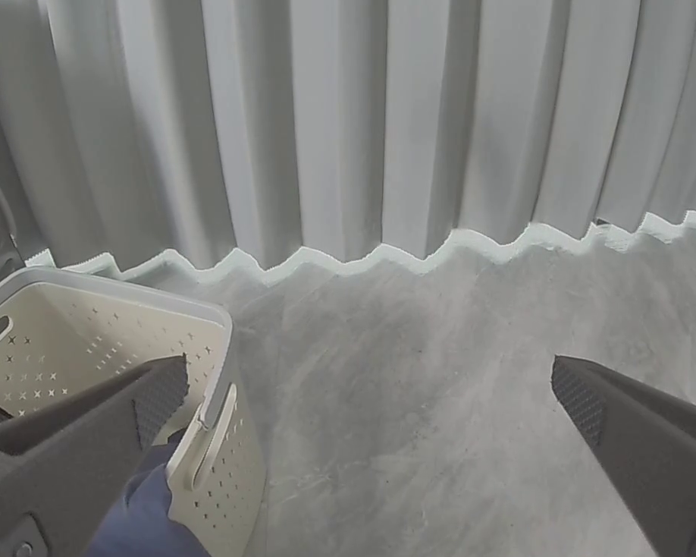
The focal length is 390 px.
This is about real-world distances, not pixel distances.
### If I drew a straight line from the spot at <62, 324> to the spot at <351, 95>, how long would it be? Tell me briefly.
~26.7 inches

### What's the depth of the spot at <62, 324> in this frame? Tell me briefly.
Roughly 22.1 inches from the viewpoint.

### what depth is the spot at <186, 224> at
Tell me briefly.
36.6 inches from the camera.

